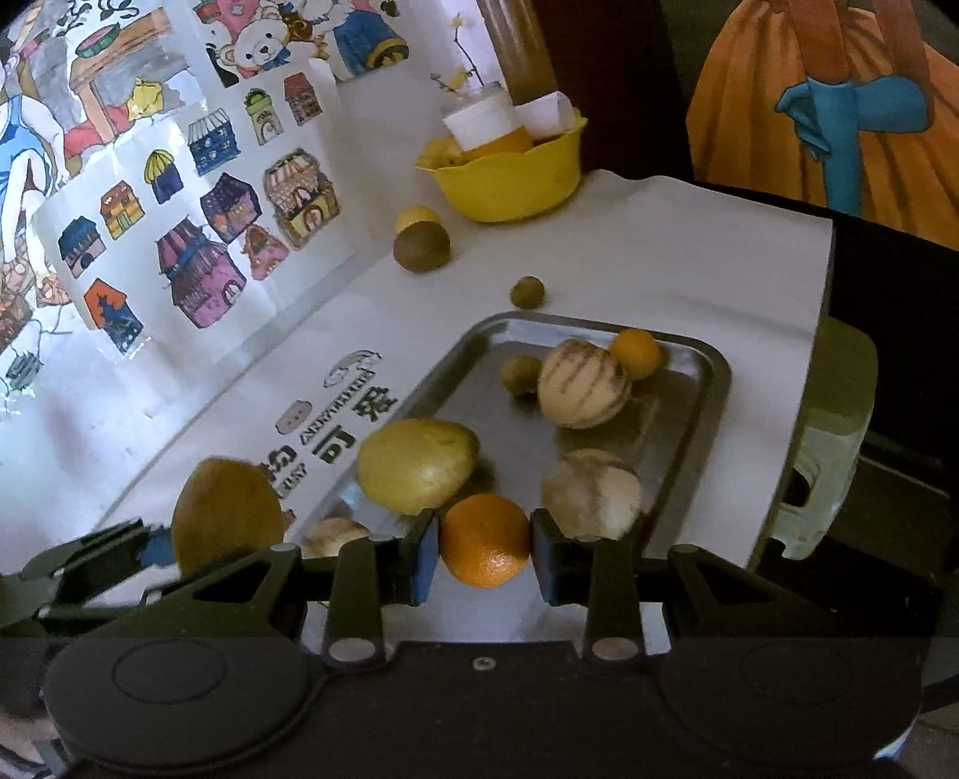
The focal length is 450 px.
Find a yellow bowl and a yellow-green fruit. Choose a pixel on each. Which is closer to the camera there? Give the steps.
Yellow bowl: at (497, 187), depth: about 43.4 cm
Yellow-green fruit: at (414, 464), depth: about 23.0 cm
Compare the depths: 23.0 < 43.4
Closer to the camera: yellow-green fruit
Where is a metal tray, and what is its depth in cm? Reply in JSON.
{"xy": [664, 431], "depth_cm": 24.5}
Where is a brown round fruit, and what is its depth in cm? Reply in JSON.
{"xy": [421, 250], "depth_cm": 44.9}
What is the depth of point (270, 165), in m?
0.381
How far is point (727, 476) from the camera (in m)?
0.215
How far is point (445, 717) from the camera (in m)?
0.044
